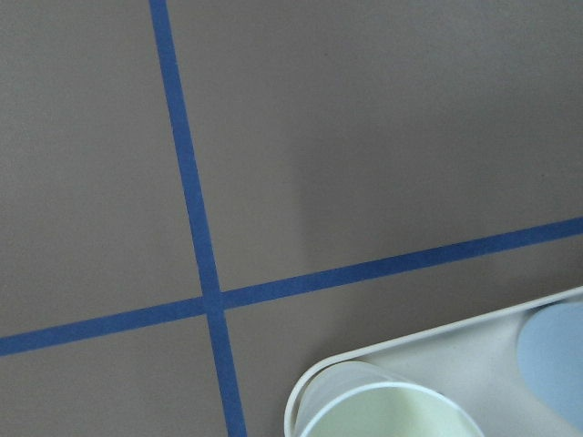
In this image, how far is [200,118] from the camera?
244 mm

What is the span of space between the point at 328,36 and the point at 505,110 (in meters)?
0.115

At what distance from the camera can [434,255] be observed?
24.1 centimetres

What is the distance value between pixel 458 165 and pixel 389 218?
2.06 inches

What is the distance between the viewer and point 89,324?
8.97 inches

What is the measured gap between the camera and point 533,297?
24.1 cm

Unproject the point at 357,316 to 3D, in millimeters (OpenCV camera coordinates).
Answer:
(36, 53, 235)

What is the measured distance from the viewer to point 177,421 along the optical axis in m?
0.224

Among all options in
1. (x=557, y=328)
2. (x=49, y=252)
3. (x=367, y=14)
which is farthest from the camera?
(x=367, y=14)

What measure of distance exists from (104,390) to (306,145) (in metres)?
0.173

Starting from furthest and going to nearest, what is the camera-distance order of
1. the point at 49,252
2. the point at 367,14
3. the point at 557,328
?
the point at 367,14, the point at 49,252, the point at 557,328

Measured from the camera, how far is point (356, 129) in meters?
0.248

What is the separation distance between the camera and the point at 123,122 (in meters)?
0.242

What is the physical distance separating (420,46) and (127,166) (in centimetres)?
18.6

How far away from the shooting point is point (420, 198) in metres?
0.245

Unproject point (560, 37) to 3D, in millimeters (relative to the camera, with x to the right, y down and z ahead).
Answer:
(166, -114, 260)

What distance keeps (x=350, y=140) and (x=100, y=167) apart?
14.3 cm

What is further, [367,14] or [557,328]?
[367,14]

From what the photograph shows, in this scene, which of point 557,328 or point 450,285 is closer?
point 557,328

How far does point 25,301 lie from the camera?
228 millimetres

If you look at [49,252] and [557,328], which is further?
[49,252]

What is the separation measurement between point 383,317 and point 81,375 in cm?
16.5

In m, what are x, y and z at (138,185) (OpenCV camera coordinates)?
(-0.086, -0.020, 0.238)
